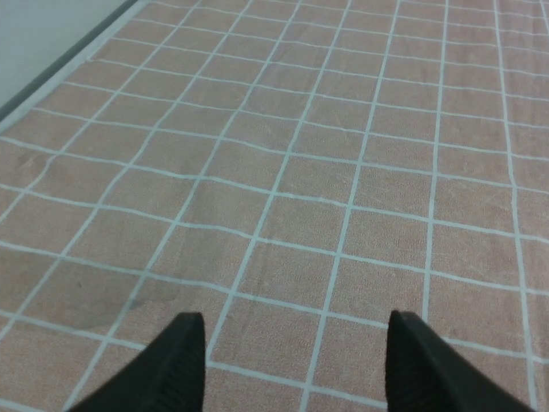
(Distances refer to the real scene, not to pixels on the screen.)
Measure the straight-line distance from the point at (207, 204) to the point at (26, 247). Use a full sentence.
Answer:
In the real scene, the point at (207, 204) and the point at (26, 247) are separated by 10.0 cm, point to point.
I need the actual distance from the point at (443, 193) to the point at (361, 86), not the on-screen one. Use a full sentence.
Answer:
Between the point at (443, 193) and the point at (361, 86), the distance is 12.7 cm.
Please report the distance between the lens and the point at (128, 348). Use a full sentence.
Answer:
The distance from the camera to the point at (128, 348) is 23.7 cm.
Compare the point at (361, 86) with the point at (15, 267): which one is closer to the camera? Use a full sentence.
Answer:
Comparing the point at (361, 86) with the point at (15, 267), the nearer to the camera is the point at (15, 267).
